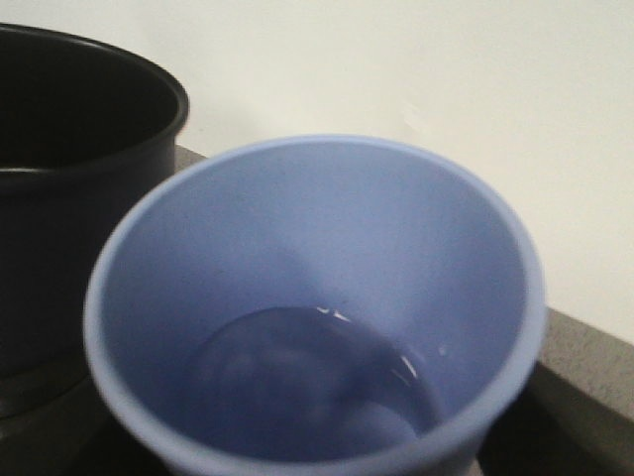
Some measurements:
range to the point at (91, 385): 3.4 in
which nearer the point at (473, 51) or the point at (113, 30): the point at (473, 51)
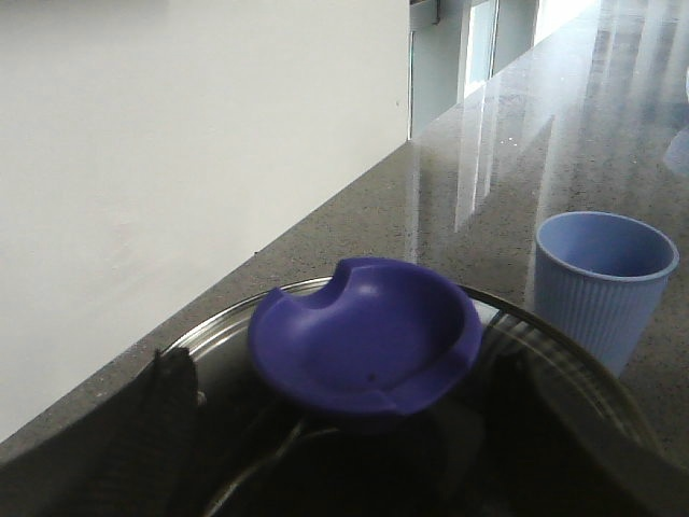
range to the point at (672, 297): 17.4 in
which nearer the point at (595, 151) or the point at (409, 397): the point at (409, 397)
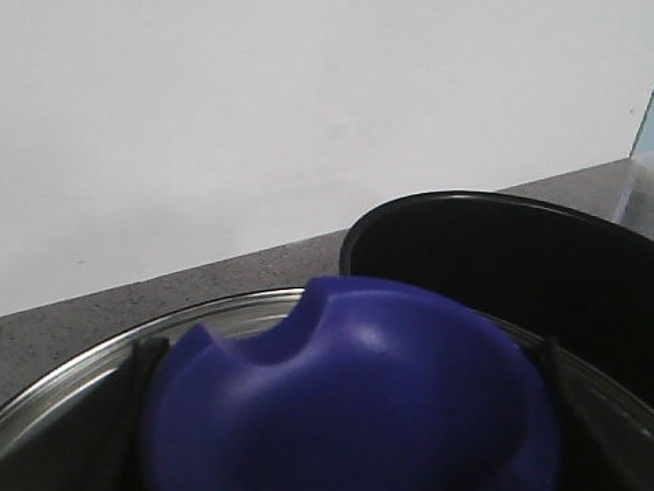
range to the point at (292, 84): 17.9 in
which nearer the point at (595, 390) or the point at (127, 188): the point at (595, 390)
